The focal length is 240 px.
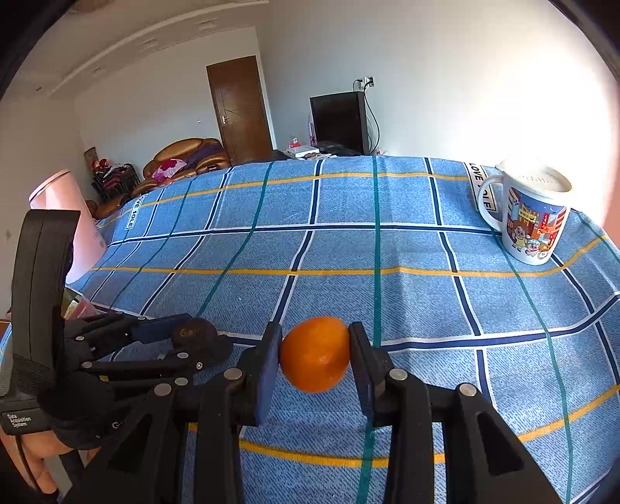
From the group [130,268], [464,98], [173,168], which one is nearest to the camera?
[130,268]

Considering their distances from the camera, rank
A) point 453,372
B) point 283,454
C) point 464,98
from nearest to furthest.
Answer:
point 283,454 → point 453,372 → point 464,98

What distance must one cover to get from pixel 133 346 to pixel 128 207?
1.274 ft

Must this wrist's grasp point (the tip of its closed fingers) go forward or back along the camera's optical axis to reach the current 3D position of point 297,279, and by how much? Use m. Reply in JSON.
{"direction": "forward", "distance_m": 0.090}

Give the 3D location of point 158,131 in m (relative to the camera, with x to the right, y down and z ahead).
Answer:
(-2.612, -2.289, 2.905)

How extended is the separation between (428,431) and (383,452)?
0.072m

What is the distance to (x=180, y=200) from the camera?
0.357 m

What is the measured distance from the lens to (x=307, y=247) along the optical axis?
25.8cm

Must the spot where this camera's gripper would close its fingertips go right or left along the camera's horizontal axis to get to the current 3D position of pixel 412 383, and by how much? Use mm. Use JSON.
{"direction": "right", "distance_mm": 33}

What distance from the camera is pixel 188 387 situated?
0.071 metres

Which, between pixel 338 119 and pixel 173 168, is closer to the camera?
pixel 338 119

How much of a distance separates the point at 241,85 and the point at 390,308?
455.6 cm

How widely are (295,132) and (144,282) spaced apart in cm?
321.6

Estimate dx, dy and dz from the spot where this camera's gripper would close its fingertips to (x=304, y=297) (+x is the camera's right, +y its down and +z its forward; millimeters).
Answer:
(-8, -11, 71)

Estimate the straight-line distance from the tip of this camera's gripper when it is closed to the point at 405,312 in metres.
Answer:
0.078

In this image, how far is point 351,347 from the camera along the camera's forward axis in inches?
4.09

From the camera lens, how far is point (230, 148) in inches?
146.90

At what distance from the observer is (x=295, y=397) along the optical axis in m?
0.132

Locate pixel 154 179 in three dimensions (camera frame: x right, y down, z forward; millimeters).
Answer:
(-2303, -1268, 2721)

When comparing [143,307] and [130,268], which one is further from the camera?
[130,268]

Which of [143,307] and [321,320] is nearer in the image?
[321,320]

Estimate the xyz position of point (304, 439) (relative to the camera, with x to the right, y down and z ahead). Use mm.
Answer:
(-5, 98, 110)

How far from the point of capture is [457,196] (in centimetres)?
25.8

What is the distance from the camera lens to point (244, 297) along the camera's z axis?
0.694 feet

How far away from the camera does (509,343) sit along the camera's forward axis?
0.415ft

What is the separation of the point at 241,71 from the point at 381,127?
342.1 cm

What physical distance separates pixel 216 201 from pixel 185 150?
3.586 metres
